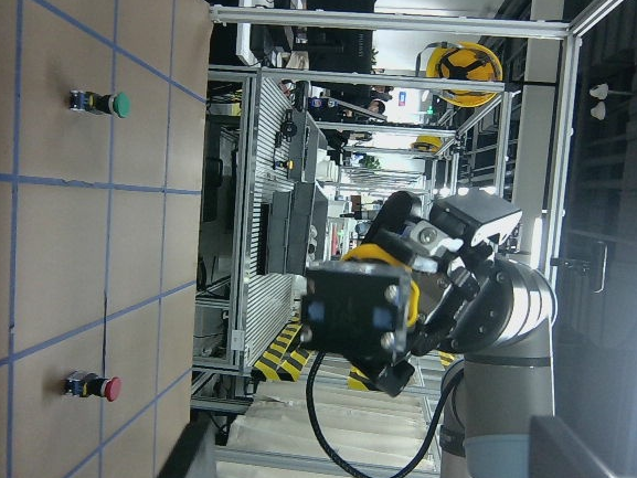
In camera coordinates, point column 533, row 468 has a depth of 14 cm.
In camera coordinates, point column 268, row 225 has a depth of 232 cm.
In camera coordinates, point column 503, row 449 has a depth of 43 cm.
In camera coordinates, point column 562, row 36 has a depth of 128 cm.
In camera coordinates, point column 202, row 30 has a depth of 128 cm.
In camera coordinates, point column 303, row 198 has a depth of 232 cm.
